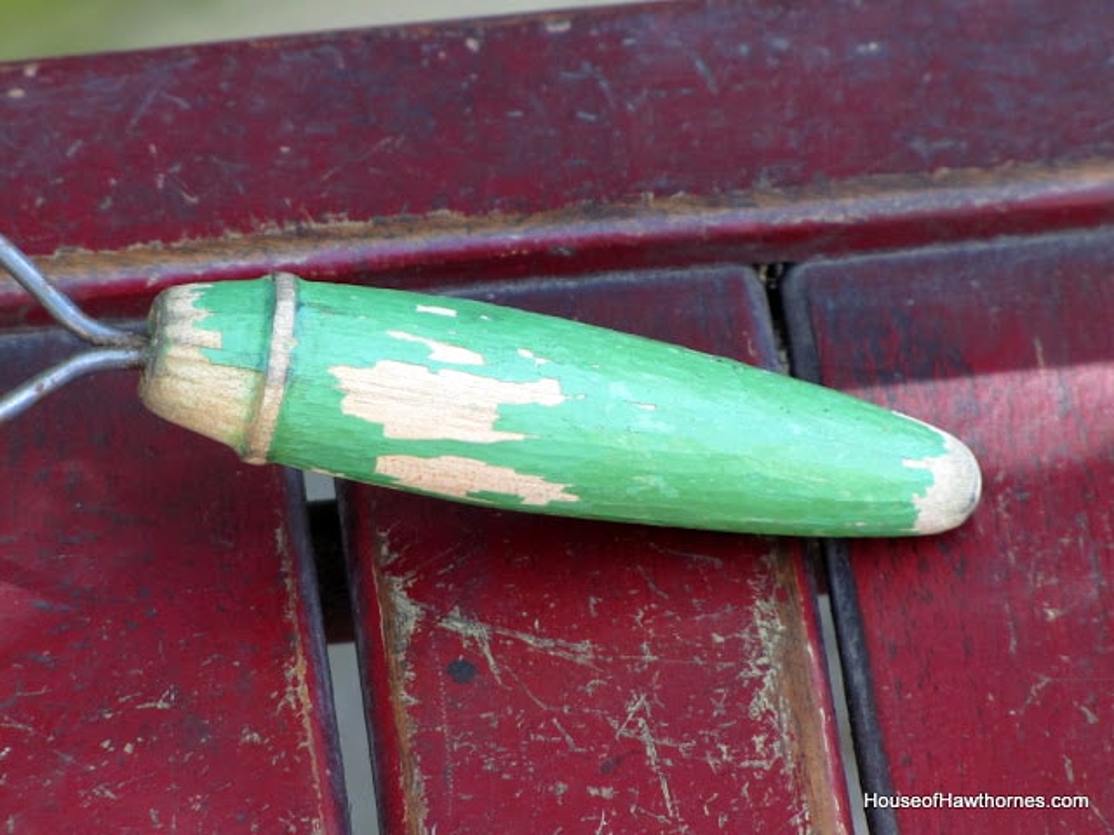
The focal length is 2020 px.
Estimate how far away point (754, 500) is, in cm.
24.6
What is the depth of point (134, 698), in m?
0.260
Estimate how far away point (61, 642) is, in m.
0.261
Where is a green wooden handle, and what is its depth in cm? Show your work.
Location: (538, 414)
Endpoints: (155, 345), (977, 491)
Apparent span = sqrt((977 - 155)**2 + (491 - 345)**2) = 835 px
Real span ~ 9.8 cm
Depth = focal length * real span / apparent span = 2020 * 9.8 / 835 = 23.7 cm
